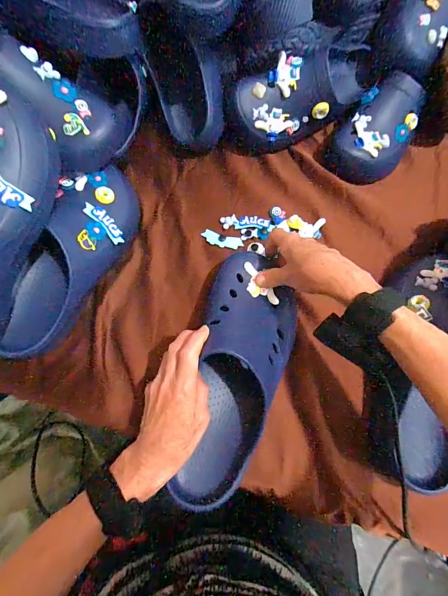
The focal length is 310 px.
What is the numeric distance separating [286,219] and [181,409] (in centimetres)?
31.8

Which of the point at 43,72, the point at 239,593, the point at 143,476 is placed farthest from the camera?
the point at 43,72

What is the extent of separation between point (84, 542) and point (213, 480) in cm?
13.6

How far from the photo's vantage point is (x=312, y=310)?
1.417 feet

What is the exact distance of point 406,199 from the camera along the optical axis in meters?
0.50

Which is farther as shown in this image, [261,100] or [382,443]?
[261,100]

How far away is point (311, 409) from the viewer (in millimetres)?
400

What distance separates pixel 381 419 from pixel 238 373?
187 mm

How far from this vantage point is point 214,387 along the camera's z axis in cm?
38.1

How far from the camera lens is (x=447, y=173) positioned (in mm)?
506

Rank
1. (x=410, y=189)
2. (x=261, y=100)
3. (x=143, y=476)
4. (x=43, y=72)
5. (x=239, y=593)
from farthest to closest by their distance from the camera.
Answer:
1. (x=410, y=189)
2. (x=261, y=100)
3. (x=43, y=72)
4. (x=143, y=476)
5. (x=239, y=593)

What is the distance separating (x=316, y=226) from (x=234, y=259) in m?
0.16

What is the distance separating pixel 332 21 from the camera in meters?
0.46

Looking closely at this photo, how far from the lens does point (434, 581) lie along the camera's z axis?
835 mm

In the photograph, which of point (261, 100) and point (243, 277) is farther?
point (261, 100)

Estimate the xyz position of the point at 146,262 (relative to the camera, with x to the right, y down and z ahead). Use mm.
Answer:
(-116, -53, 456)

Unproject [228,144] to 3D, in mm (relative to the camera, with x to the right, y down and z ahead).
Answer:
(7, -253, 503)

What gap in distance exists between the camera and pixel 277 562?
1.179ft

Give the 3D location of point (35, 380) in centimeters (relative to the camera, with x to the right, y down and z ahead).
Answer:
(-24.9, 11.0, 40.4)

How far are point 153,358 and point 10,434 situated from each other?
597mm

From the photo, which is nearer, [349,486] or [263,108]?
[349,486]

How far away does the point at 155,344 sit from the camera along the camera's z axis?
420 mm

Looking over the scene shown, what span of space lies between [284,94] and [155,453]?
1.621 ft
